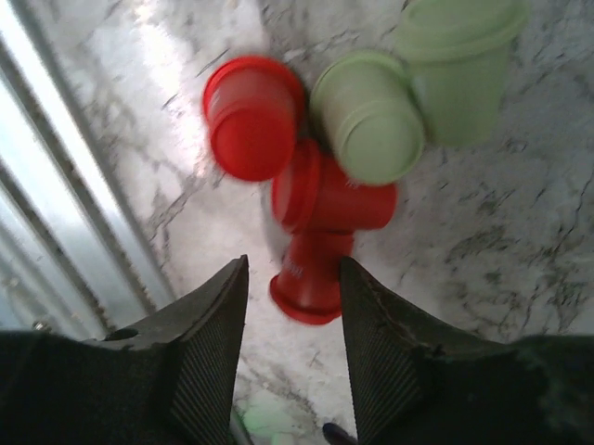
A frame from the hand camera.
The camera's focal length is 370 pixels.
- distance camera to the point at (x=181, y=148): 14.8 cm.
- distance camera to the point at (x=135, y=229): 17.2 cm.
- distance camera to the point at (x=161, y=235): 17.4 cm.
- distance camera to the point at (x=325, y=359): 22.9 cm.
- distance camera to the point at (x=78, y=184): 15.9 cm.
